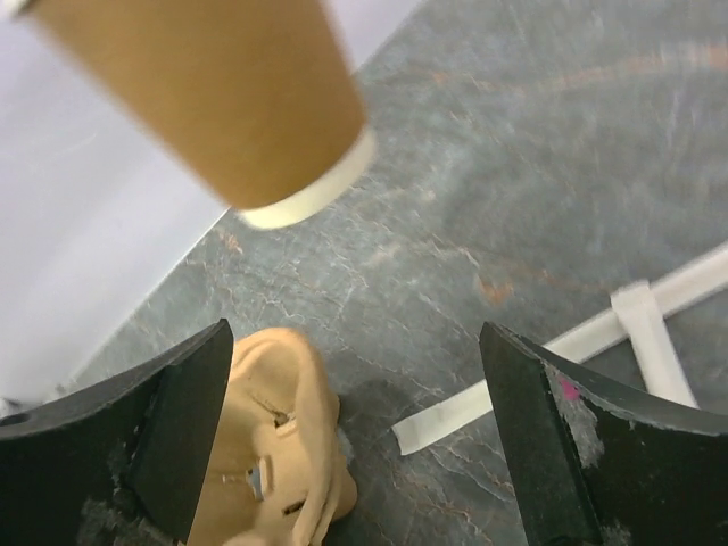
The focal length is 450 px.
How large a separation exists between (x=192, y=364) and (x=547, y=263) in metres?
0.16

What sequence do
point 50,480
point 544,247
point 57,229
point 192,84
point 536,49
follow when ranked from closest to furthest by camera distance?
point 50,480
point 192,84
point 544,247
point 536,49
point 57,229

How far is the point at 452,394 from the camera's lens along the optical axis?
0.20m

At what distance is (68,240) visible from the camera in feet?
1.45

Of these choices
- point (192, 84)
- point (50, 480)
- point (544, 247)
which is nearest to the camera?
point (50, 480)

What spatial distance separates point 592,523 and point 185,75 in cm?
13.8

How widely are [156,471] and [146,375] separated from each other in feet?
0.07

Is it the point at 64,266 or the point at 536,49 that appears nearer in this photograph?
the point at 536,49

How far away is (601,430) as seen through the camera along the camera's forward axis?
0.08 m

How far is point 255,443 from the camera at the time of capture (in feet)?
0.76

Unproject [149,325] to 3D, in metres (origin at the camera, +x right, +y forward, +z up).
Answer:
(-0.189, 0.394, -0.046)

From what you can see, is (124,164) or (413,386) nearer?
(413,386)

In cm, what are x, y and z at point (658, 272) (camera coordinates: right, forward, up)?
(11.8, 17.5, 0.1)

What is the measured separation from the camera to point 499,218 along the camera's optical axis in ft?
0.76

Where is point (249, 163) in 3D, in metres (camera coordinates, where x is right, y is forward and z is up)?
(-0.035, 0.140, 0.035)

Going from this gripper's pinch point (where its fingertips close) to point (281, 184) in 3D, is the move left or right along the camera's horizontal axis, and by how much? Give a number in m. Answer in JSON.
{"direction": "left", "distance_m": 0.025}

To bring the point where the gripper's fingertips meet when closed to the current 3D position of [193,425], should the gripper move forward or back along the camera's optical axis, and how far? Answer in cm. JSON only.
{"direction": "back", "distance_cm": 3.2}

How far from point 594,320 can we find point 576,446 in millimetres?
106

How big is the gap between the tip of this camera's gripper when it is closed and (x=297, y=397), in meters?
0.06

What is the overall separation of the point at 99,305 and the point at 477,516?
1.549ft

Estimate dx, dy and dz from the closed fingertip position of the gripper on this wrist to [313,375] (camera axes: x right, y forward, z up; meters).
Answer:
(-0.019, 0.040, -0.023)

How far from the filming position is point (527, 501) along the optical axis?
0.11 m

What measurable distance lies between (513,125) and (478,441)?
176 mm

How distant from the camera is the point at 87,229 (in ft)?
1.45

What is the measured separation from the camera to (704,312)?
0.525ft

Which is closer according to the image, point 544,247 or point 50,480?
point 50,480

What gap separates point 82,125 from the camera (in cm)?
39.1
